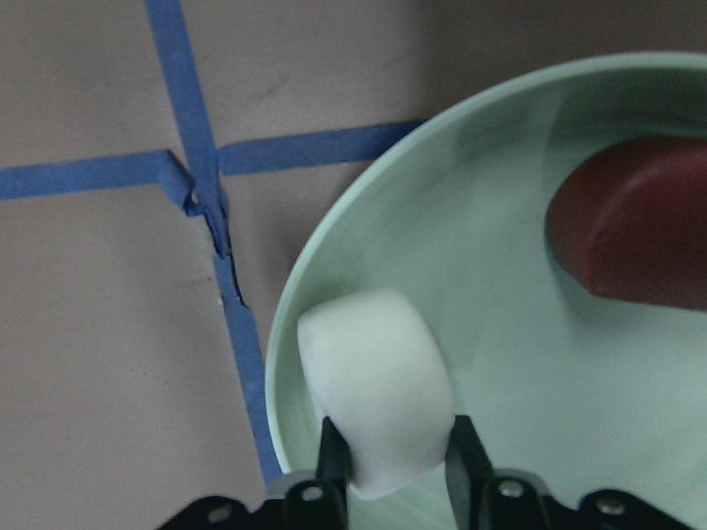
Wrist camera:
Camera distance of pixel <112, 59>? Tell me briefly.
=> In this image, the depth of pixel <112, 59> is roughly 148 mm.
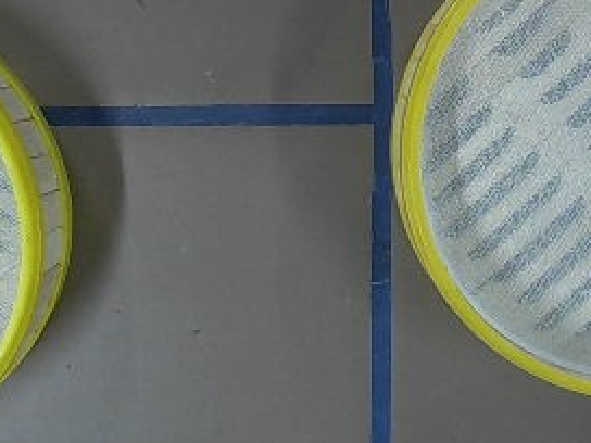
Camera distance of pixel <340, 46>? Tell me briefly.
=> In this image, the depth of pixel <340, 46> is roughly 492 mm.
